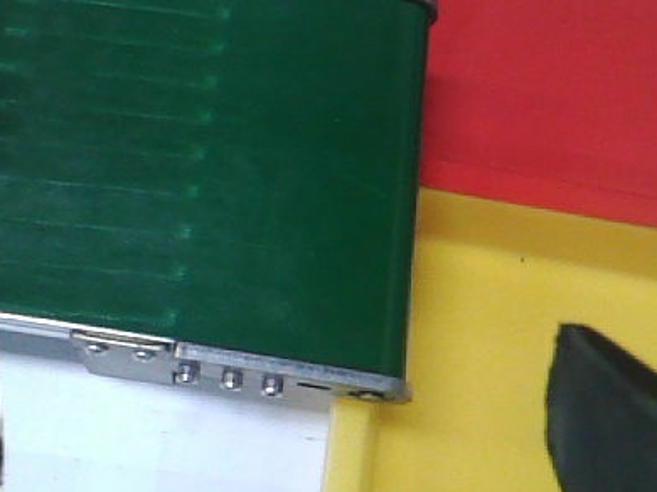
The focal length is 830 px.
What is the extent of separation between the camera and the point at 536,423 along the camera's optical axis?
1.157 ft

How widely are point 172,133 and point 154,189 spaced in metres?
0.022

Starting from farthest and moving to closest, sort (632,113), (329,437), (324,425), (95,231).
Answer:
(632,113) > (324,425) > (329,437) > (95,231)

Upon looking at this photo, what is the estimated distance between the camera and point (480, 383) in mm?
354

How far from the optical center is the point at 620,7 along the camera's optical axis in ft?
1.396

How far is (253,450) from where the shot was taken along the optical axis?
1.093 feet

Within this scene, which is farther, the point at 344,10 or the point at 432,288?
the point at 432,288

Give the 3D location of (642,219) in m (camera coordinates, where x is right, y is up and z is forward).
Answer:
(0.128, 0.011, 0.353)

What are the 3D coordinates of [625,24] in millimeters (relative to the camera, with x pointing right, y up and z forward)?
(149, 112, 422)

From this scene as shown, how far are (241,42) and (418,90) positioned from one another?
0.229 feet

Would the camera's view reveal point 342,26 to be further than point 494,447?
No

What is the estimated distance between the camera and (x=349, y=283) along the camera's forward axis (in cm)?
28.6

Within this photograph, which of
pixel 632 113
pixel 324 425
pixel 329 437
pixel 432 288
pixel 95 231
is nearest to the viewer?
pixel 95 231

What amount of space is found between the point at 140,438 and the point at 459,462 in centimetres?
12.6

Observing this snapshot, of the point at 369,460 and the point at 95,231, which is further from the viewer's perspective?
the point at 369,460

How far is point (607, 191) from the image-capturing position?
35.5 cm

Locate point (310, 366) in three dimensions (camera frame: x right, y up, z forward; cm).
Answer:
(-0.6, -3.9, 27.5)

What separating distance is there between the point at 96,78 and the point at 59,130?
0.024 m

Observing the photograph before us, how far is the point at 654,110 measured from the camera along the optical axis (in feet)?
1.337

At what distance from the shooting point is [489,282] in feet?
1.205

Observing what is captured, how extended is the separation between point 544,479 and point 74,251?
0.205 metres

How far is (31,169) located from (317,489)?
0.163 meters

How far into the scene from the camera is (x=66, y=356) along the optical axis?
333 mm
